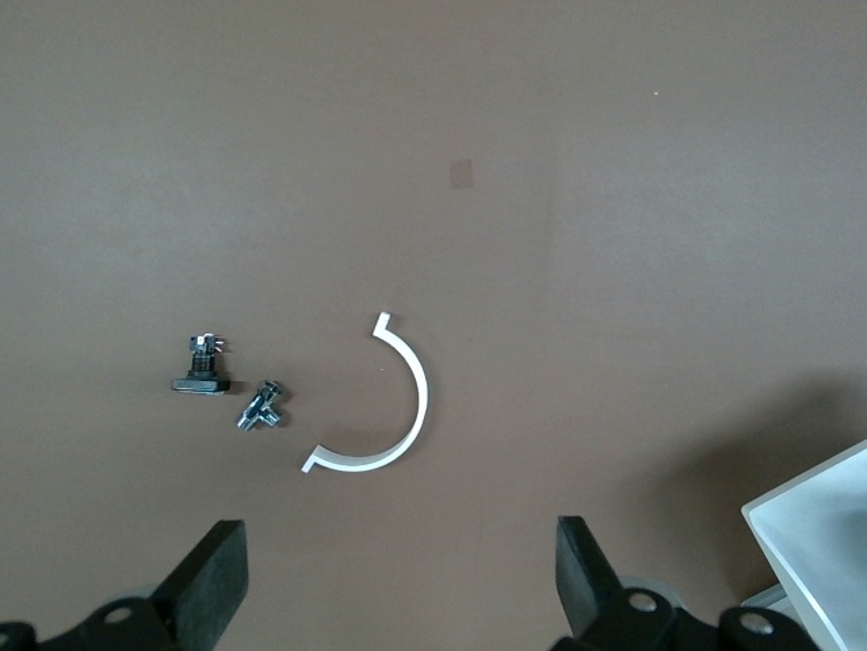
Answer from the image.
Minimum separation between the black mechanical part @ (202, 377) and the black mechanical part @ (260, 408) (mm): 27
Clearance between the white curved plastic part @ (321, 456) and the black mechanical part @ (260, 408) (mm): 48
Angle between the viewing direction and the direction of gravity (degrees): 6
